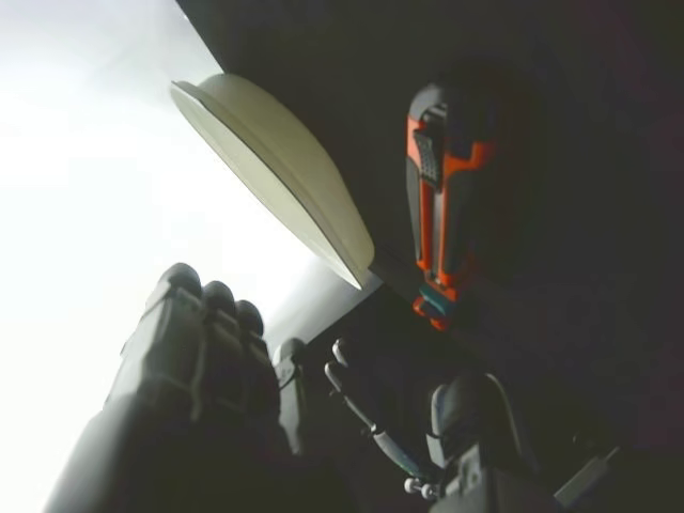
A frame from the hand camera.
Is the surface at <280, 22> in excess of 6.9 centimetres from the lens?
Yes
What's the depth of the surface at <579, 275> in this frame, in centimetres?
Approximately 13.5 centimetres.
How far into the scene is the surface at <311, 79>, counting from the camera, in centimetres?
Somewhere near 16.8 centimetres.
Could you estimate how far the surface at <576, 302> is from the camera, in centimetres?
Somewhere near 15.1 centimetres.
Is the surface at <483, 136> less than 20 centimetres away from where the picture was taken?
Yes
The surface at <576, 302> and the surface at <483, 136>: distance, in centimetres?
roughly 9.1 centimetres
